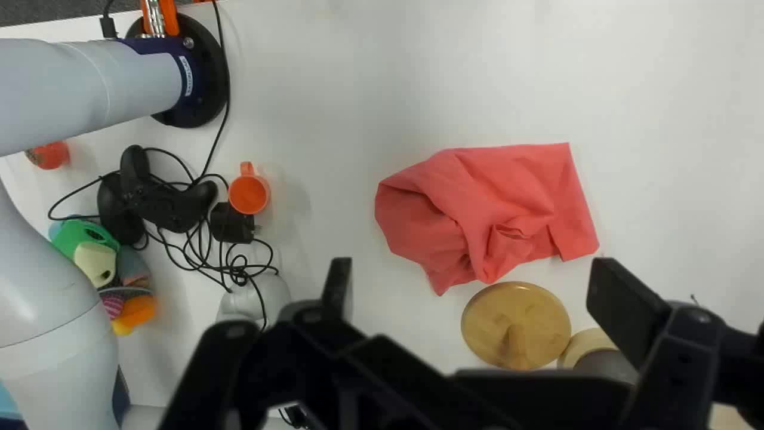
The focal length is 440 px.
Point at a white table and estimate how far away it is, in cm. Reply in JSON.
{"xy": [334, 89], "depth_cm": 61.0}
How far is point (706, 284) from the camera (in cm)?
61.6
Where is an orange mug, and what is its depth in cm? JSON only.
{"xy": [250, 192], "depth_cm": 66.5}
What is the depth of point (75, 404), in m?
0.44
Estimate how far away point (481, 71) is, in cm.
56.0
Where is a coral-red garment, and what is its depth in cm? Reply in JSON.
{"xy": [489, 205], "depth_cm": 53.3}
